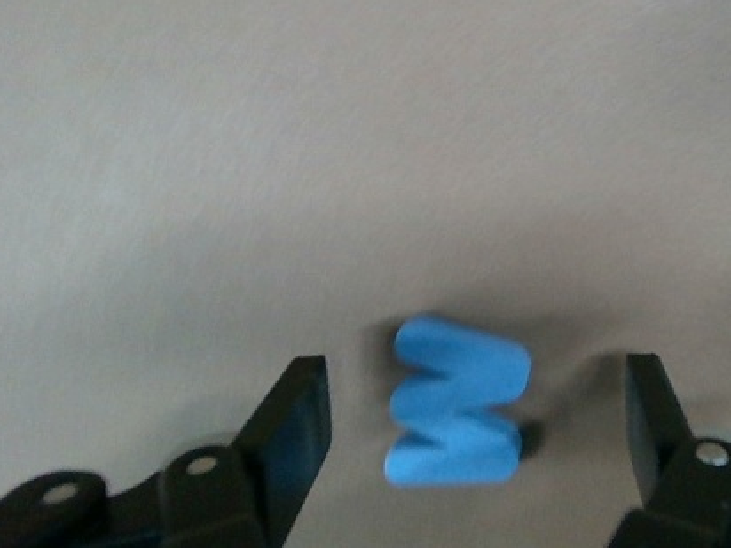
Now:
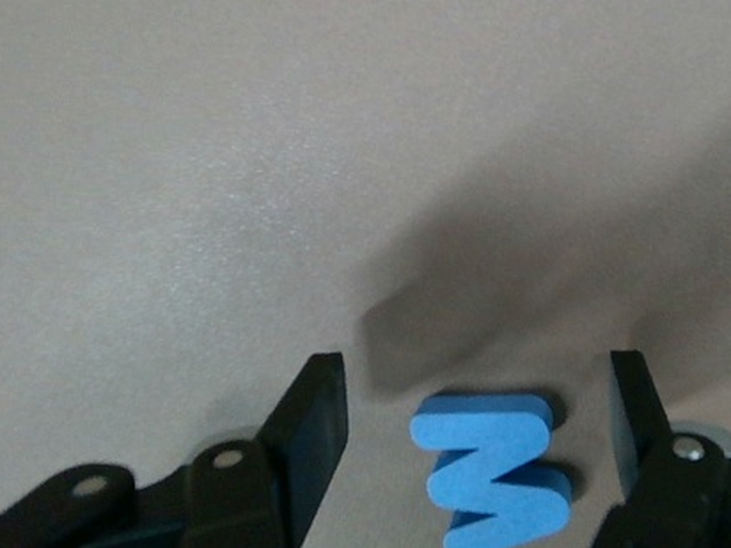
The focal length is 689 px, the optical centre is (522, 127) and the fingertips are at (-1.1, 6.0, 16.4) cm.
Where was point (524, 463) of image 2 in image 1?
[495, 403]
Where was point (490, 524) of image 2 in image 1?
[439, 454]
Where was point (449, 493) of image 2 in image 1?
[412, 414]
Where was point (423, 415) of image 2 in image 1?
[400, 334]
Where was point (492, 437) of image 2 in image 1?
[470, 369]
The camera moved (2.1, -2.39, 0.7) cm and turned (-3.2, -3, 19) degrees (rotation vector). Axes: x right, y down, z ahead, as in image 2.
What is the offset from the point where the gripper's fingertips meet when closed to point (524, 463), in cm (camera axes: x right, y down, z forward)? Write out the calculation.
Match in image 1: (495, 403)
Lens distortion: small
With the camera's turn undone = (495, 403) rotated by (3.2, 3, -19) degrees = (614, 349)
Disparity in y = 349 - 463 = -114 px
Pixels from centre = 349 - 127 = 222 px
Depth = (focal length × move down - pixels from centre × move ahead) / disparity = (689 × (-2.39) - 222 × 0.7) / (-114) = (-1646.71 - 155.4) / (-114) = -1802.11 / (-114) = 15.8 cm
Right of the camera = (x - centre x) × depth / focal length = (524 - 522) × 15.8 / 689 = 0.0 cm
Down from the camera = (y - centre y) × depth / focal length = (463 - 127) × 15.8 / 689 = 7.7 cm
From the fingertips = (right, down, depth) - fingertips = (0.0, 7.7, 15.8) - (-1.1, 6.0, 16.4) = (1.1, 1.7, -0.6) cm
Between the fingers? maybe
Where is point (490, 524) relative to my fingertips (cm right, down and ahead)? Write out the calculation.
Match in image 1: (439, 454)
Lens distortion: small
With the camera's turn undone = (439, 454) rotated by (3.2, 3, -19) degrees = (578, 411)
Disparity in y = 411 - 524 = -113 px
Pixels from centre = 411 - 127 = 284 px
Depth = (focal length × move down - pixels from centre × move ahead) / disparity = (689 × (-2.39) - 284 × 0.7) / (-113) = (-1646.71 - 198.8) / (-113) = -1845.51 / (-113) = 16.3 cm
Right of the camera ≈ -0.8 cm
Down from the camera ≈ 9.5 cm
From the fingertips = (right, down, depth) - fingertips = (-0.8, 9.5, 16.3) - (-1.1, 6.0, 16.4) = (0.3, 3.5, -0.1) cm
Between the fingers? no
